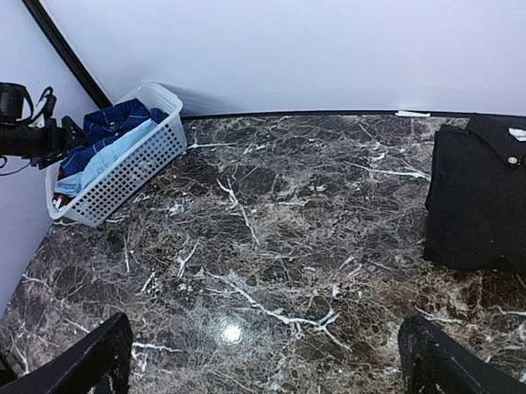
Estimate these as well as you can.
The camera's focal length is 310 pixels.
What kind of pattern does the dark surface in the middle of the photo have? Marble-like, with pale veins
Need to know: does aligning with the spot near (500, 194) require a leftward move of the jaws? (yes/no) no
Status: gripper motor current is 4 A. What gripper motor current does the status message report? The reported gripper motor current is 4 A.
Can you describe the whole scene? A dark, veined surface fills most of the view, with a pale wall or panel behind it. A white basket holding blue fabric sits at the upper left, and a black item lies at the right edge. Dark gripper parts show at the bottom corners, and another black device reaches in from the left.
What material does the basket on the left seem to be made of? The basket seems to be made of plastic.
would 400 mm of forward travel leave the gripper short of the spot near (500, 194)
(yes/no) no
